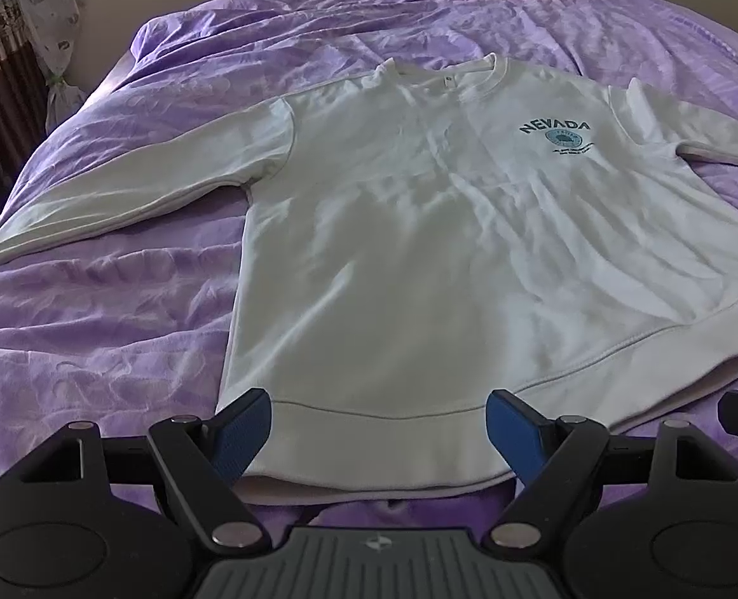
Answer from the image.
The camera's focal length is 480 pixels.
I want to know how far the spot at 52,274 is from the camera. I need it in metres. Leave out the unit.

0.336

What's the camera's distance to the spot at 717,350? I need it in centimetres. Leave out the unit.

19.8

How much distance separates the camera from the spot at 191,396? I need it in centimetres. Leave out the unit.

23.9

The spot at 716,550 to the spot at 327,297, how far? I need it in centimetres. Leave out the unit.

27.3

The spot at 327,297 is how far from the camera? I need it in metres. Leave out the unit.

0.307

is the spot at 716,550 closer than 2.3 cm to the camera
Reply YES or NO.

NO

